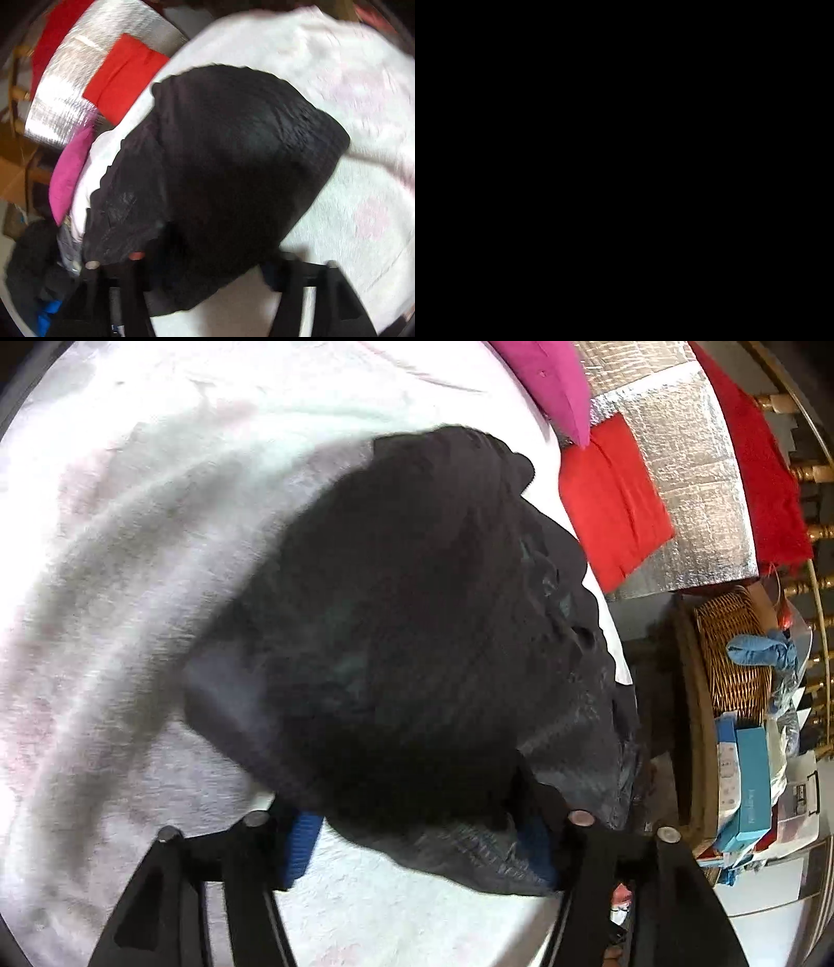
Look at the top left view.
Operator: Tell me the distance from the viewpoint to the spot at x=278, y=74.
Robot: approx. 157 millimeters
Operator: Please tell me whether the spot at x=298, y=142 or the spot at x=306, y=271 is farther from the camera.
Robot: the spot at x=298, y=142
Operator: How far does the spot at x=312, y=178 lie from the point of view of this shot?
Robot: approx. 109 millimeters
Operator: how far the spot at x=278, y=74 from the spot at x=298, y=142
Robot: approx. 114 millimeters
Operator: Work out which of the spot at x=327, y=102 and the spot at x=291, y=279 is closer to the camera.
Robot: the spot at x=291, y=279
